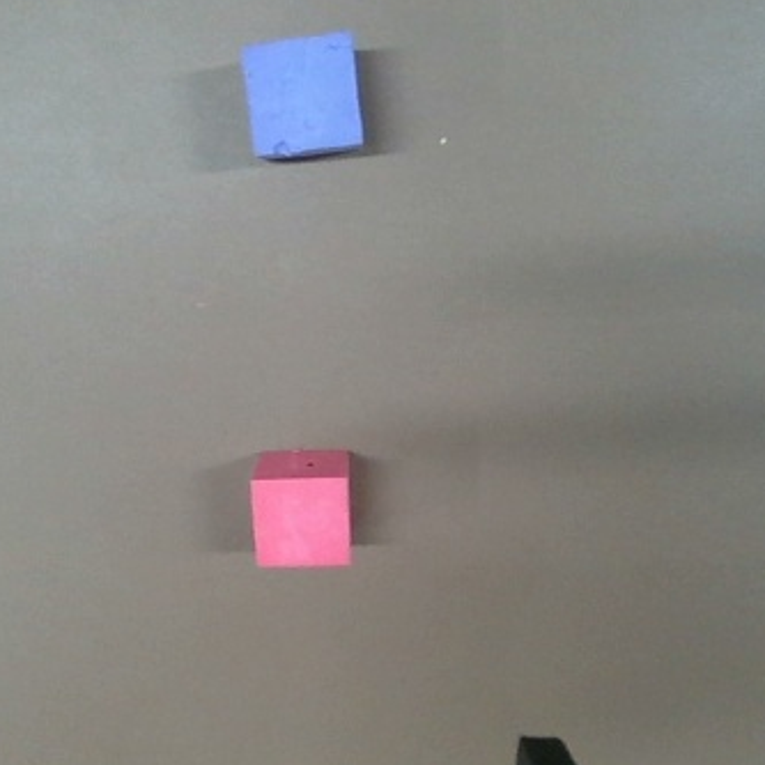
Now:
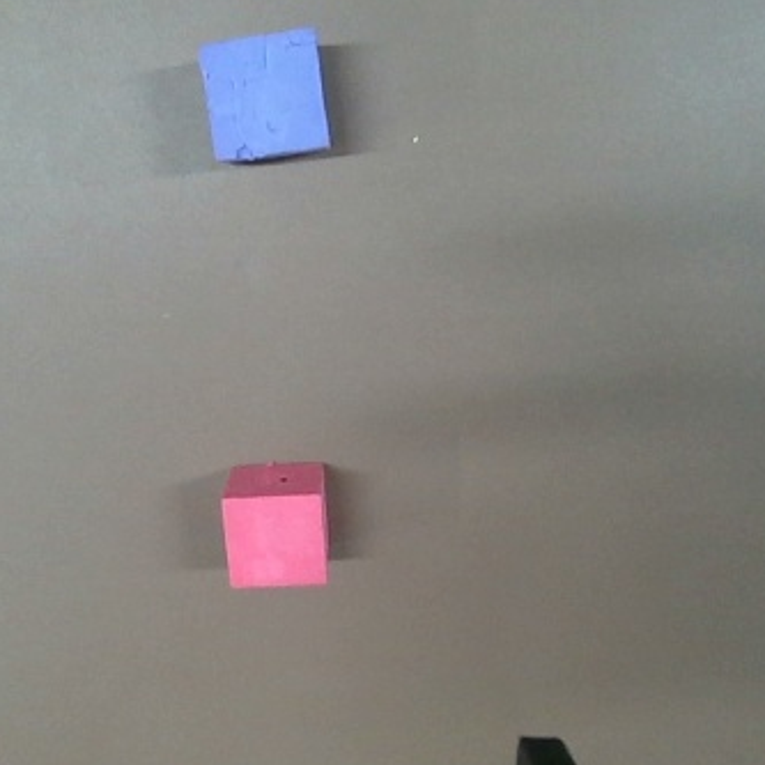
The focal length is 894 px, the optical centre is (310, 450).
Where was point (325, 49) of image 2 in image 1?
[360, 53]
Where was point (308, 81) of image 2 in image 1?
[344, 83]
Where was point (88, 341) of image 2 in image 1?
[125, 328]
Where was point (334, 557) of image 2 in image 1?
[357, 541]
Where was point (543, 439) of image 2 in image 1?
[560, 432]
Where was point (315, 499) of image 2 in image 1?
[341, 482]
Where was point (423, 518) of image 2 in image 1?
[443, 506]
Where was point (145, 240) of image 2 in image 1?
[183, 232]
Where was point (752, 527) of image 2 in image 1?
[762, 521]
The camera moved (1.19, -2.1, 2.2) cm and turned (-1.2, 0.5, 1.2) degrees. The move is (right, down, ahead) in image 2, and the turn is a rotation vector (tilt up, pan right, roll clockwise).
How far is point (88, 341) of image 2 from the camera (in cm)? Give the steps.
Match in image 1: (125, 328)
Lens distortion: small
With the camera's turn undone = (125, 328) rotated by (1.2, -0.5, -1.2) degrees = (114, 313)
Disparity in y = 313 - 341 = -28 px
Pixels from centre = 313 - 450 = -137 px
Depth = (focal length * move down - pixels from centre * move ahead) / disparity = (894 * (-2.1) - (-137) * 2.2) / (-28) = (-1877.4 - (-301.4)) / (-28) = -1576 / (-28) = 56.3 cm
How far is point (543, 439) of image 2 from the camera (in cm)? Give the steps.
Match in image 1: (560, 432)
Lens distortion: small
With the camera's turn undone = (560, 432) rotated by (1.2, -0.5, -1.2) degrees = (551, 408)
Disparity in y = 408 - 439 = -31 px
Pixels from centre = 408 - 450 = -42 px
Depth = (focal length * move down - pixels from centre * move ahead) / disparity = (894 * (-2.1) - (-42) * 2.2) / (-31) = (-1877.4 - (-92.4)) / (-31) = -1785 / (-31) = 57.6 cm
